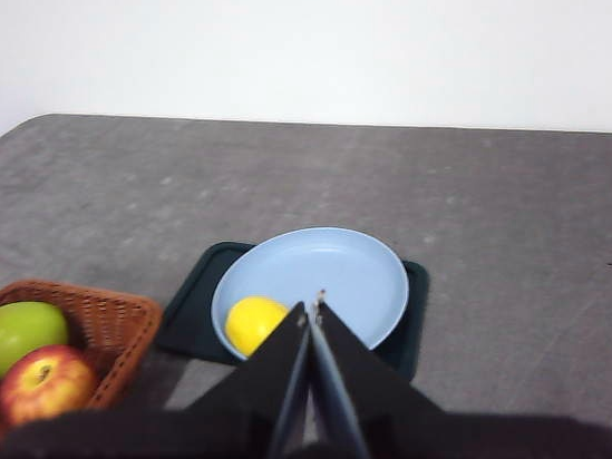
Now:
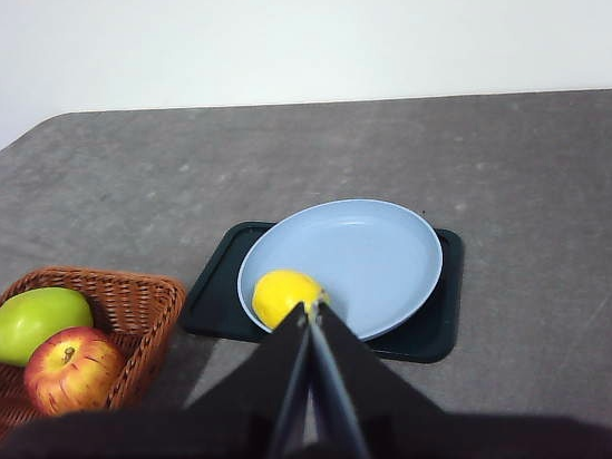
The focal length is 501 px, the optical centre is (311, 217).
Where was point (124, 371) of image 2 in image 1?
[97, 391]
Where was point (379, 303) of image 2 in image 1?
hidden
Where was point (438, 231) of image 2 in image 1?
[406, 263]
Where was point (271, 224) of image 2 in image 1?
[248, 246]
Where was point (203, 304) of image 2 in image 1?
[177, 323]
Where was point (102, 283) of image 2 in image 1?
[80, 299]
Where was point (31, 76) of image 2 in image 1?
[17, 76]
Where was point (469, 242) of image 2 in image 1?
[434, 275]
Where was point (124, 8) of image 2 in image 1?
[115, 18]
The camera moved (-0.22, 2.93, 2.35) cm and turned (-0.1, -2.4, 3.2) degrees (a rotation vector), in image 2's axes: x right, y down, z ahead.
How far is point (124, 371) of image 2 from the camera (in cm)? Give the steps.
In image 1: (97, 391)
Lens distortion: small
Corrected for the turn = (97, 391) rotated by (0.1, 2.4, -3.2) degrees = (131, 398)
Shift in y = 398 - 371 = 27 px
Pixels from centre = 398 - 217 = 181 px
Depth = (focal length · move down - pixels from centre · move ahead) / shift = (501 · 2.93 - 181 · 2.35) / 27 = (1467.93 - 425.35) / 27 = 1042.58 / 27 = 38.6 cm
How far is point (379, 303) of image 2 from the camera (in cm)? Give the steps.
In image 1: hidden, so can't triangulate
Depth ≈ 46.2 cm
